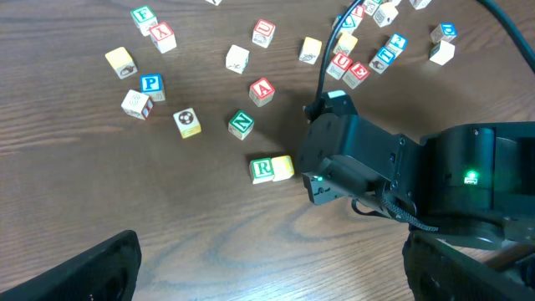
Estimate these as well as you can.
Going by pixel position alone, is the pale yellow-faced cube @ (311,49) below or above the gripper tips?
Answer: Above.
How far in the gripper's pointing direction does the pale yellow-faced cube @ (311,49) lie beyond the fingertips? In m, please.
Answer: 0.432 m.
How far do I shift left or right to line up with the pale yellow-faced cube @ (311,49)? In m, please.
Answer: Right: 0.073 m.
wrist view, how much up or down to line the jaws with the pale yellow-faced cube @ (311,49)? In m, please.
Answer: Up: 0.023 m.
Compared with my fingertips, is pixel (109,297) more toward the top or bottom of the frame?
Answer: Bottom.
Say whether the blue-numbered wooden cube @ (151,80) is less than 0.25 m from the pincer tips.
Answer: No.
